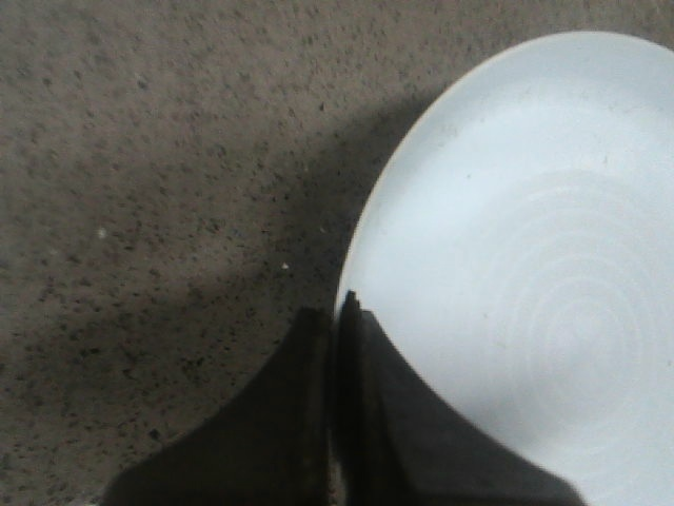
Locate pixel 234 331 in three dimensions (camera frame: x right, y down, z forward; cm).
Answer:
(-3.6, 3.5, 17.9)

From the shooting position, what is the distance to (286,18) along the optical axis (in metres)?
0.212

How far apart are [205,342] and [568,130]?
14.4cm

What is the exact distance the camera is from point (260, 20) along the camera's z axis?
0.208 m

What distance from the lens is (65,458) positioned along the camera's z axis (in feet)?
0.516

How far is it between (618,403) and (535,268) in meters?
0.056

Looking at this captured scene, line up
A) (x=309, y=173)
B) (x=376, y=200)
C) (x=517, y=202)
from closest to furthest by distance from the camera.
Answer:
(x=376, y=200) → (x=517, y=202) → (x=309, y=173)

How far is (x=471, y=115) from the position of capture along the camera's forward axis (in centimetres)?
16.3

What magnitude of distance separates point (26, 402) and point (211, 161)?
97 mm

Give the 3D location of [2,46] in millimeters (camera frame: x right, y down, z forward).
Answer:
(-115, -63, 178)

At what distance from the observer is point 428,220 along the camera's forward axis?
0.166 m

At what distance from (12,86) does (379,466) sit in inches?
6.94

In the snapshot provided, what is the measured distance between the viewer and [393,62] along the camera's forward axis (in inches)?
8.73

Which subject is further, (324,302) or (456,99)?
(324,302)

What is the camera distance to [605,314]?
180mm

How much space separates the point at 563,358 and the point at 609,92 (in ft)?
0.302

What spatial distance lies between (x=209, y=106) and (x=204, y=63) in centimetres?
1.7

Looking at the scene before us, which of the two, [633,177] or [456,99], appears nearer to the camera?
[456,99]

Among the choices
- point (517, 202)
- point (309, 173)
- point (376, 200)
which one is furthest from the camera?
point (309, 173)

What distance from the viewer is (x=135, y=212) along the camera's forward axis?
0.178 m

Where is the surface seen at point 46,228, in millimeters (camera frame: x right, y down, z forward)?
(-95, 0, 169)

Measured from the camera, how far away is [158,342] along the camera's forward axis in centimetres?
17.1
